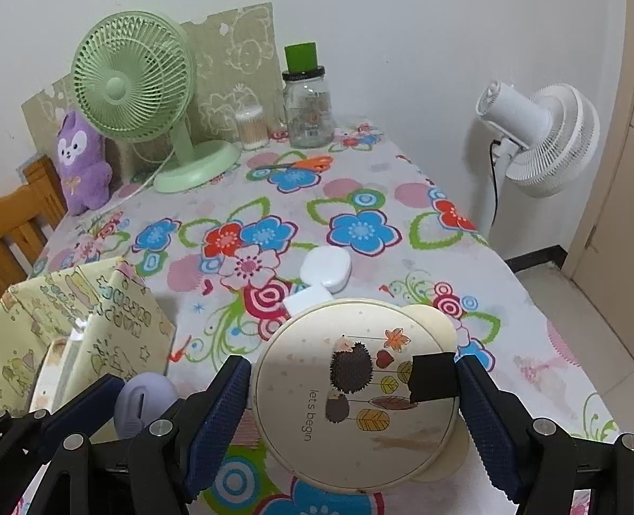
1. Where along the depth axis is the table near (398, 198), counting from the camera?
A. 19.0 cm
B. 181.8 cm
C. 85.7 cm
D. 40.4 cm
D
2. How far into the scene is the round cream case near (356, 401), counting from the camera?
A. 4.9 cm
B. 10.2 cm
B
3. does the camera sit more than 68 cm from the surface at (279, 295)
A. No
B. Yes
A
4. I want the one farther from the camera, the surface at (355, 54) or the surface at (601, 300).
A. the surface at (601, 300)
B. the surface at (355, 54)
A
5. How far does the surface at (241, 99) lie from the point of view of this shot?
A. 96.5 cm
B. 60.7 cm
B
